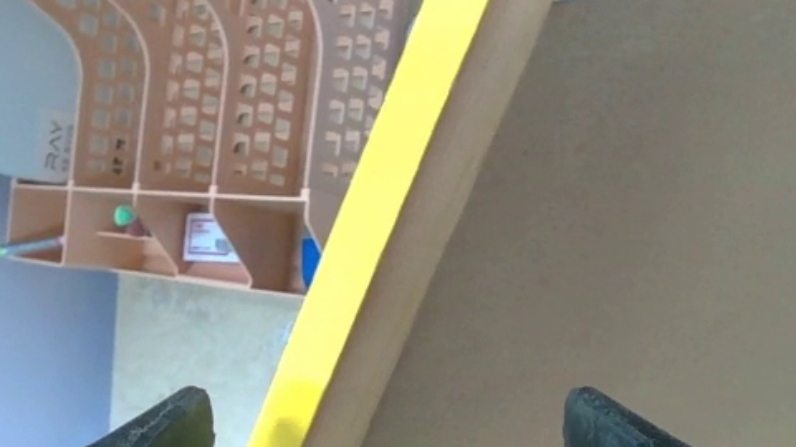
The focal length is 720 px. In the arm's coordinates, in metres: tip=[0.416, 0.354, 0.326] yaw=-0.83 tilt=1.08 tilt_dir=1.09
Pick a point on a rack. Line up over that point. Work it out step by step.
Rack: at (227, 86)
Spot straight below the gripper: (387, 403)
Gap right in the image ≈ -0.263 m
Gap up in the image ≈ 0.203 m
Image right, in the arm's axes = (cos(yaw), sin(yaw)) = (cos(-0.83), sin(-0.83)) = (0.675, -0.738)
Image up, in the arm's axes = (-sin(yaw), cos(yaw)) = (0.738, 0.675)
Move = gap right · image right + gap up · image up = -0.263 · (0.675, -0.738) + 0.203 · (0.738, 0.675) = (-0.028, 0.331) m
Target = tip + move = (0.416, 0.354) + (-0.028, 0.331) = (0.388, 0.685) m
Distance to move = √((-0.028)² + 0.331²) = 0.332 m
Lined up already (within 0.02 m)? 0.332 ≥ 0.02, so no
